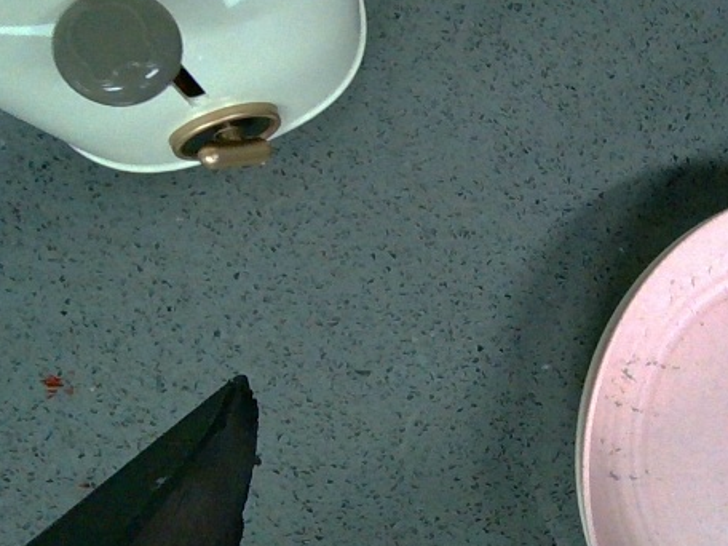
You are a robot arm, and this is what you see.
Quick one: fingertip distance to the pink plate at x=696, y=457 in centimetres?
=> 21 cm from the fingertips.
